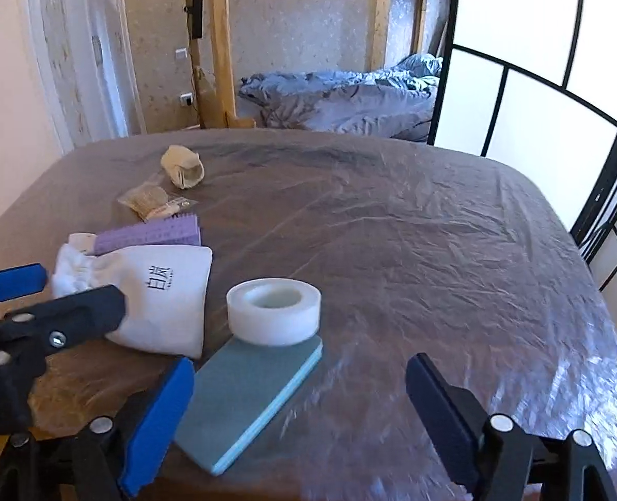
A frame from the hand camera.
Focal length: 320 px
Could you figure out which of the surface at (452, 401) and the surface at (128, 244) is farther away? Reply in plain English. Answer: I think the surface at (128, 244).
Which is farther away in this picture, the surface at (94, 369) or the surface at (421, 459)? Reply in plain English. Answer: The surface at (94, 369) is further away.
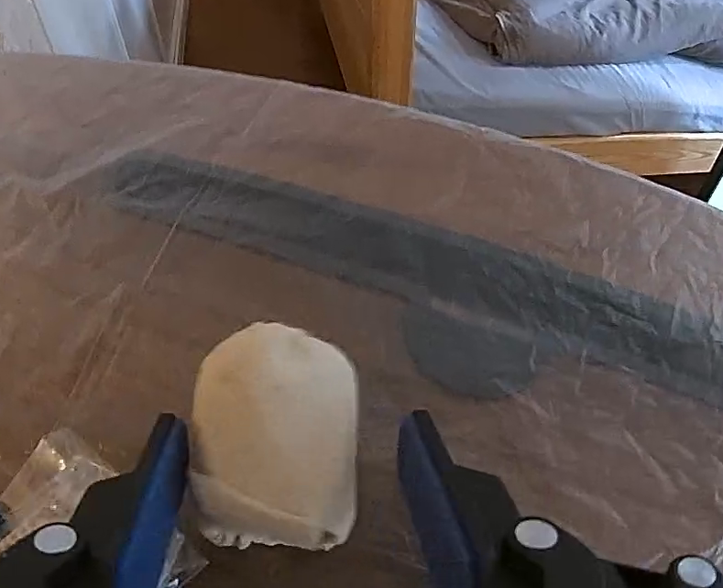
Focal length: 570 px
Could you figure out which of the surface at (380, 369) and the surface at (299, 486) is farther away? Reply in plain English. Answer: I think the surface at (380, 369).
Which is farther away in this picture, the surface at (581, 31) or the surface at (418, 342)? Reply in plain English. Answer: The surface at (581, 31) is further away.
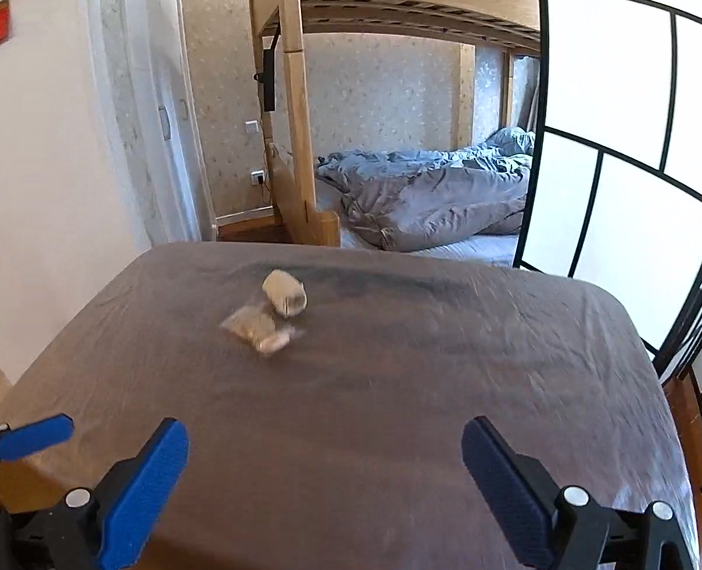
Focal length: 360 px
Could you figure out which of the surface at (394, 124) and the surface at (371, 269) is farther away? Reply in plain English. Answer: I think the surface at (394, 124).
Which is farther away in this picture, the surface at (409, 65) or the surface at (562, 160)? Reply in plain English. Answer: The surface at (409, 65) is further away.
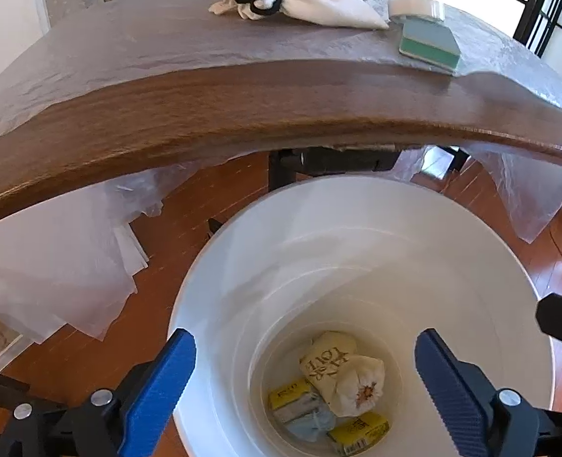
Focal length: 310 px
Could you figure out which of the surface at (163, 238) and the surface at (213, 181) is farther away? Reply in plain English. Answer: I think the surface at (213, 181).
Which is farther away in this picture, the surface at (538, 404) or the surface at (187, 153)? Reply in plain English. Answer: The surface at (538, 404) is further away.
